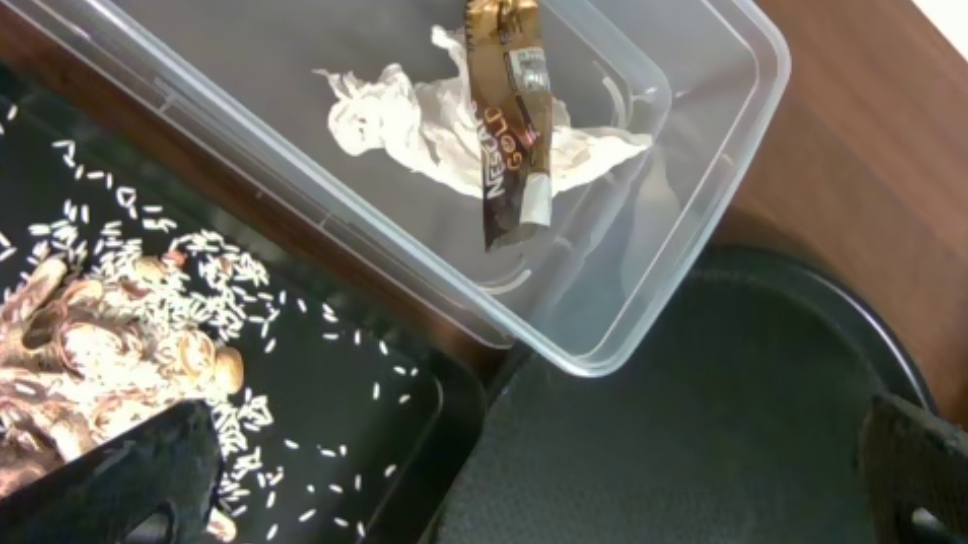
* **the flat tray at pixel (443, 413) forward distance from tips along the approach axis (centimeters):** 17.4
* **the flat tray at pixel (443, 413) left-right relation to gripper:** left
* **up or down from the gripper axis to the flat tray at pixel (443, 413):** down
